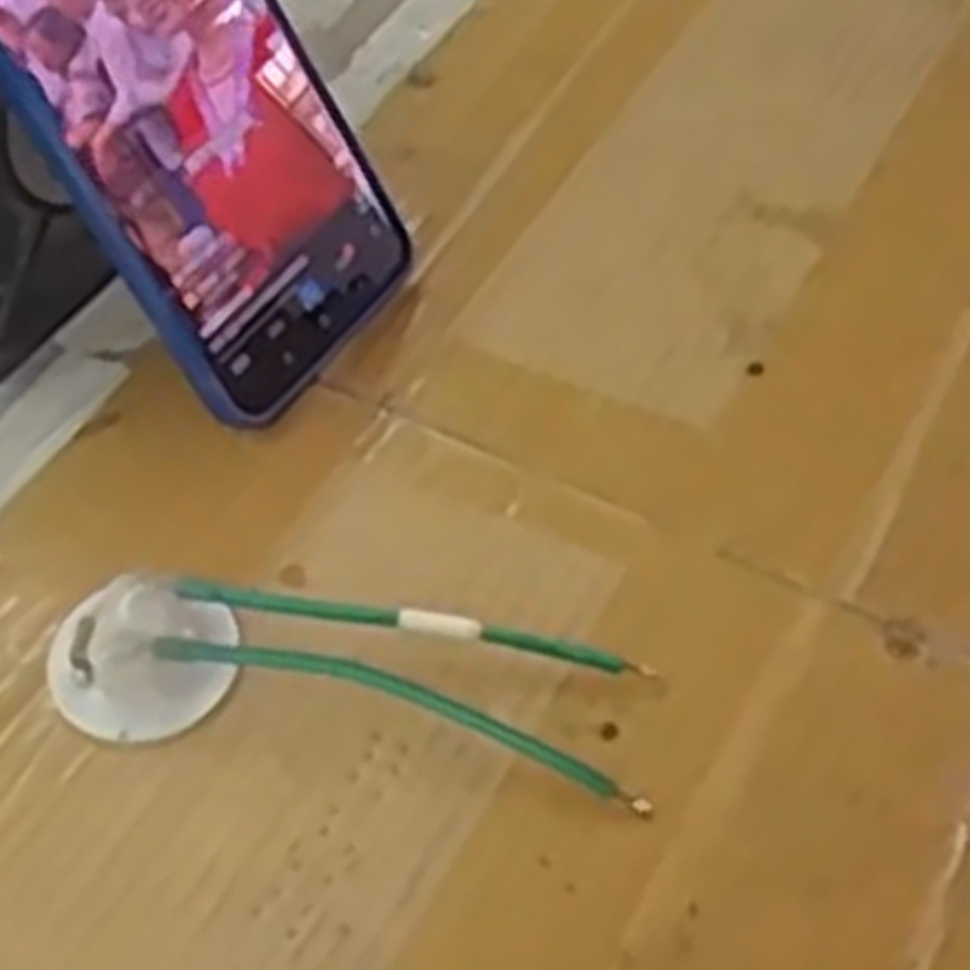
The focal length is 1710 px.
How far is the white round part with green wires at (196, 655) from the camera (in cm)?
36.8
